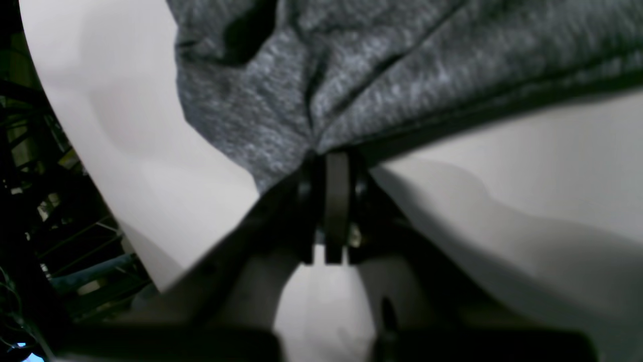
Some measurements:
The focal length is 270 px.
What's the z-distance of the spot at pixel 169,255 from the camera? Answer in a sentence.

The spot at pixel 169,255 sits 0.23 m from the camera.

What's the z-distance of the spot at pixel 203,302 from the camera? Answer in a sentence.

The spot at pixel 203,302 sits 0.05 m from the camera.

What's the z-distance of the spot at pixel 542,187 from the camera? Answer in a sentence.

The spot at pixel 542,187 sits 0.07 m from the camera.

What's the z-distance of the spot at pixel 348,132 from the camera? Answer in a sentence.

The spot at pixel 348,132 sits 0.09 m from the camera.

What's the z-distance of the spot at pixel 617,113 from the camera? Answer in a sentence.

The spot at pixel 617,113 sits 0.06 m from the camera.

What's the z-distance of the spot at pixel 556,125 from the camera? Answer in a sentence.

The spot at pixel 556,125 sits 0.07 m from the camera.

